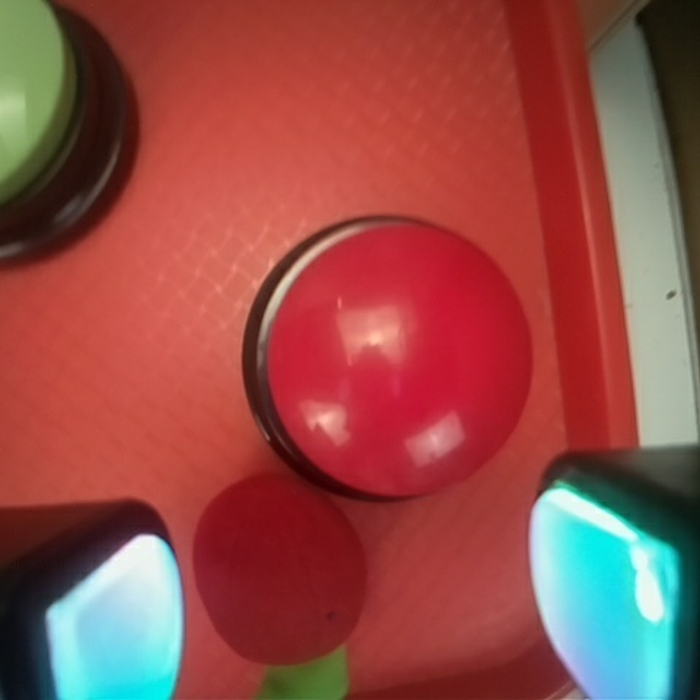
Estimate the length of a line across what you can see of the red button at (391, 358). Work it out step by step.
Actual size ≈ 7.3 cm
Edge pixels: (255, 358), (531, 358)
Size in pixels = 531 - 255 = 276 px
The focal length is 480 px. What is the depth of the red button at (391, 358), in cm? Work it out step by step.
Distance = focal length * actual size / size in pixels = 480 * 7.3 / 276 = 12.7 cm
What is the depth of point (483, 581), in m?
0.165
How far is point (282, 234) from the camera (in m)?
0.155
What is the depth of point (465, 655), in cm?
16.5
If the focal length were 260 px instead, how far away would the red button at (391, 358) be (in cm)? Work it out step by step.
Distance = focal length * actual size / size in pixels = 260 * 7.3 / 276 = 6.9 cm
